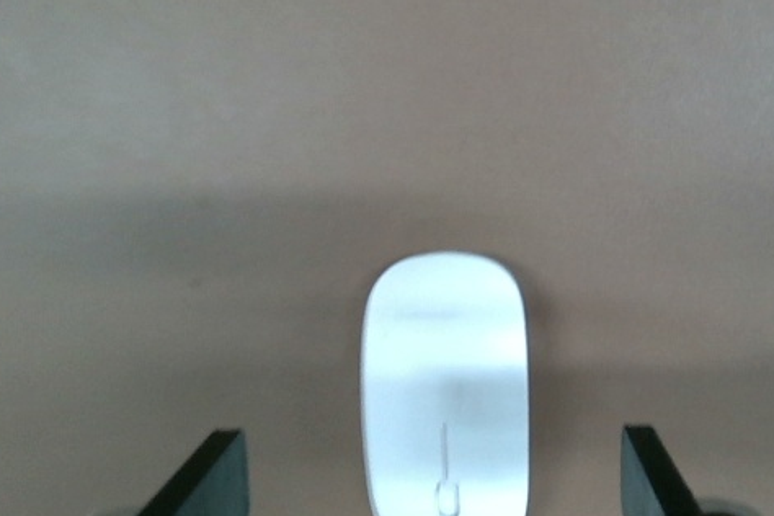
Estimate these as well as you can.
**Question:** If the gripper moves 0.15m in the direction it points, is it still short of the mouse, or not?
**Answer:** no

